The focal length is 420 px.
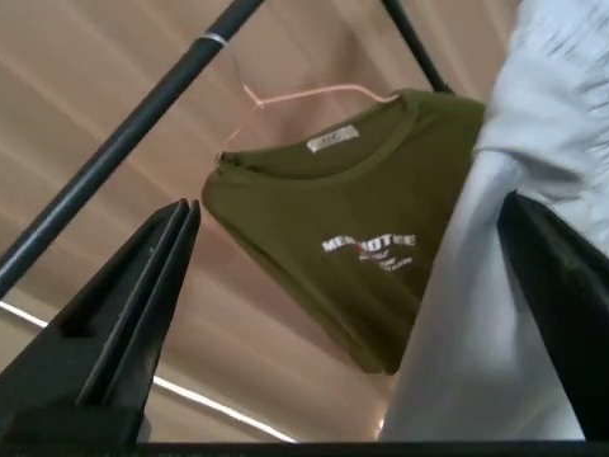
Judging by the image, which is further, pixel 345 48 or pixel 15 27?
pixel 345 48

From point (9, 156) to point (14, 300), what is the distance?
0.197m

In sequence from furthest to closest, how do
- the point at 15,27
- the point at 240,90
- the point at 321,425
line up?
the point at 321,425 → the point at 240,90 → the point at 15,27

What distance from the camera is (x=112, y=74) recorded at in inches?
22.66

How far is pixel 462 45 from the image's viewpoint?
980 mm

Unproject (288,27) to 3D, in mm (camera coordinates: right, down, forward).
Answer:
(-27, -357, 722)

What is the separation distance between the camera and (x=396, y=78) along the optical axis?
875 mm

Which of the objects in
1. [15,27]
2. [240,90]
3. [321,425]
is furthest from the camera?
[321,425]

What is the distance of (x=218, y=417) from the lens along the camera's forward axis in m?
0.785

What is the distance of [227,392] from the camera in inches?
31.10

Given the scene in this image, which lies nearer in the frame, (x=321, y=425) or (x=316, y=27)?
(x=316, y=27)

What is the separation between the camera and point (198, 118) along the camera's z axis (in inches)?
26.26

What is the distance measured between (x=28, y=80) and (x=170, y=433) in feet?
2.013

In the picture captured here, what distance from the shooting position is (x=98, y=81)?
57.0cm

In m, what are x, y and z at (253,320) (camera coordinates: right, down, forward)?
(-0.097, 0.177, 0.790)

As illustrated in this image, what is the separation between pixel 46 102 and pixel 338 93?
49.4cm

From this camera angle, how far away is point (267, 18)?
0.697 m

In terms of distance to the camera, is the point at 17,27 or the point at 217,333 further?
the point at 217,333

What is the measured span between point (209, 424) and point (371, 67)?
774 mm

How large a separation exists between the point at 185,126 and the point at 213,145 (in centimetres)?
5.4

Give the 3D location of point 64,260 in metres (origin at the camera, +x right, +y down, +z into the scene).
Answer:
(-0.346, 0.047, 0.598)

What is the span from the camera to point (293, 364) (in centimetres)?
86.7

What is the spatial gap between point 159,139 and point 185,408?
0.477 metres
